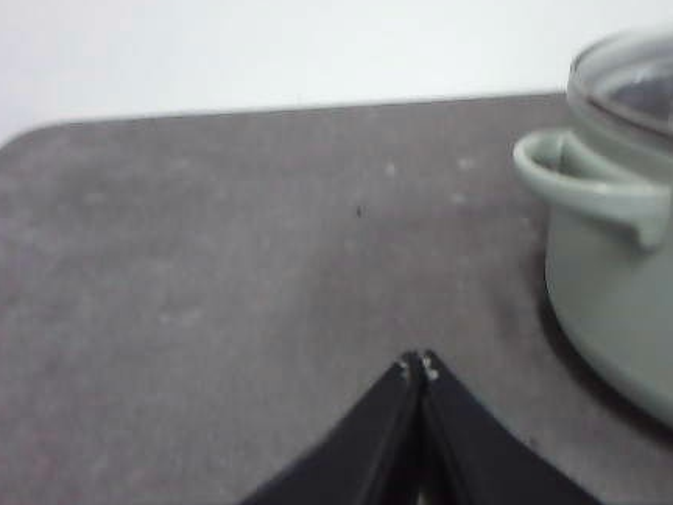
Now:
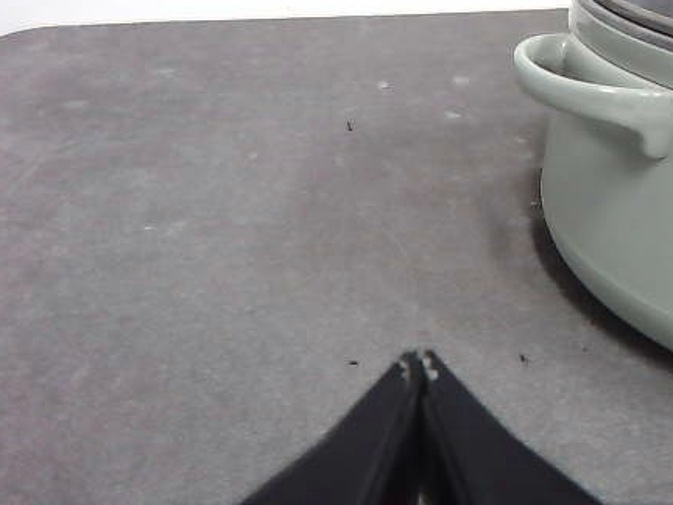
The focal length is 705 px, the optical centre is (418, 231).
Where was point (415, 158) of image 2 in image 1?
[423, 242]
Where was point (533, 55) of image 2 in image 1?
[531, 154]
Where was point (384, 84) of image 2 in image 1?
[392, 170]
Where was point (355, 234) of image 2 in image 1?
[366, 320]
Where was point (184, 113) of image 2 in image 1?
[200, 202]
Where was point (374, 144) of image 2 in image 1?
[383, 229]
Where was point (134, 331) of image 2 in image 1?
[151, 423]
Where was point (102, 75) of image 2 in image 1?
[121, 167]
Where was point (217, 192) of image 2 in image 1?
[231, 280]
